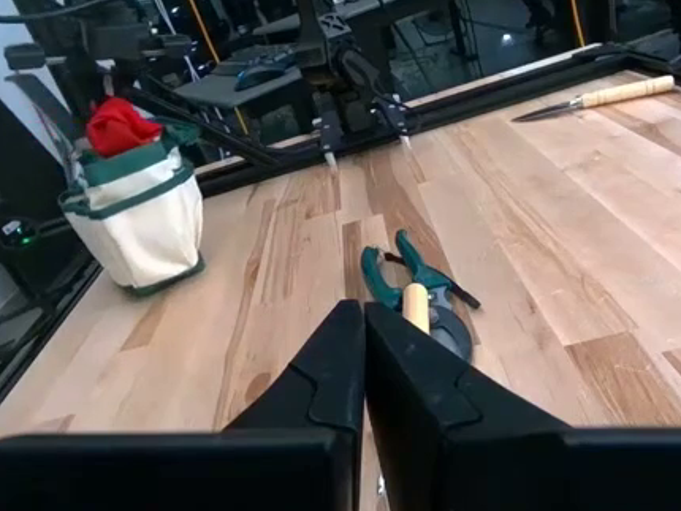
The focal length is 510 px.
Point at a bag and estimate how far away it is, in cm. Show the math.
Pixel: (132, 200)
Opposite edges: (122, 154), (181, 279)
Size in pixels = √((181 - 122)² + (279 - 154)²) = 138 px
Actual size ≈ 14.1 cm
Distance = focal length · actual size / size in pixels = 510 · 14.1 / 138 = 52.1 cm
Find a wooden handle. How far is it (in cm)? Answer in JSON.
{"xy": [639, 89], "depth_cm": 58.2}
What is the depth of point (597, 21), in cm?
287.6
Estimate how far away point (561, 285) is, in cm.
35.3
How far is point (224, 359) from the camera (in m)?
0.40
